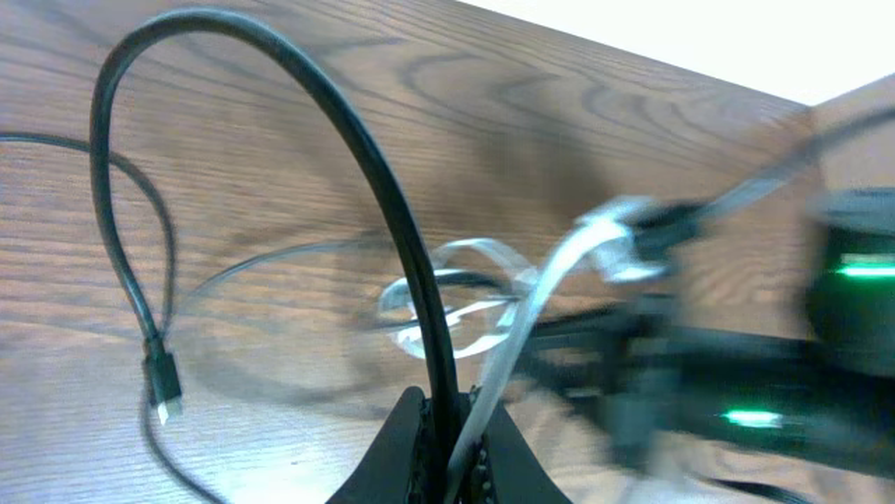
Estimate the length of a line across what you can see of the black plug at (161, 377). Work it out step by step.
Real size ≈ 5.6 cm
Edges: (154, 338), (169, 415)
Size in pixels = √((169 − 154)² + (415 − 338)²) = 78 px
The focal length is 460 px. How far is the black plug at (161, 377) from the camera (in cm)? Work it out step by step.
Depth = focal length × real size ÷ size in pixels = 460 × 5.6 ÷ 78 = 33.0 cm
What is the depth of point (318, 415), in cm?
36.5
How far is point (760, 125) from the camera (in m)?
0.743
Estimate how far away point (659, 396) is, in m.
0.212
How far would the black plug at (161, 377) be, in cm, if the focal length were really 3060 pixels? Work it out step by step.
Depth = focal length × real size ÷ size in pixels = 3060 × 5.6 ÷ 78 = 219.7 cm
